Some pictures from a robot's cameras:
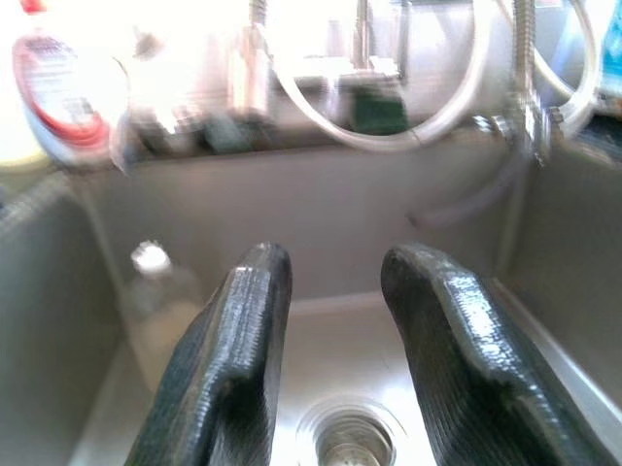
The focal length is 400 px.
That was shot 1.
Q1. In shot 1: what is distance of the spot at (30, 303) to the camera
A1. 31.7 centimeters.

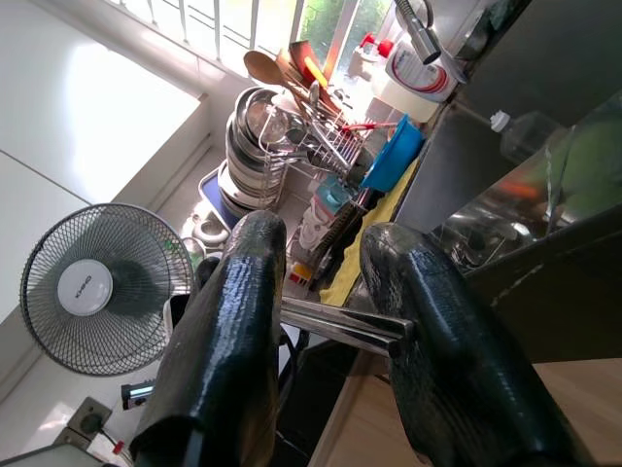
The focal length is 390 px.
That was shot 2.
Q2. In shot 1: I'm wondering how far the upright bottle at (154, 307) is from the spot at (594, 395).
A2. 44.7 centimeters.

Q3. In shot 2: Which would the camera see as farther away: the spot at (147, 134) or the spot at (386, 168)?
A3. The spot at (147, 134).

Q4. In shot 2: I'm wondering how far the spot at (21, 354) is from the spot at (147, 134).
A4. 53.4 centimeters.

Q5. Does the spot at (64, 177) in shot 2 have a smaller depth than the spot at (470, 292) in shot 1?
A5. No.

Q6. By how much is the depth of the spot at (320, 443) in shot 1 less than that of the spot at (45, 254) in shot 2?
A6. 28.6 centimeters.

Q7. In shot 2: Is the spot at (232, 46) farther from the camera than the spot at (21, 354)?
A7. Yes.

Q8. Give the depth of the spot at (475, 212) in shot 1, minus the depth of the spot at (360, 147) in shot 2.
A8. -40.7 centimeters.

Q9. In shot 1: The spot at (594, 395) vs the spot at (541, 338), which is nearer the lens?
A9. The spot at (594, 395).

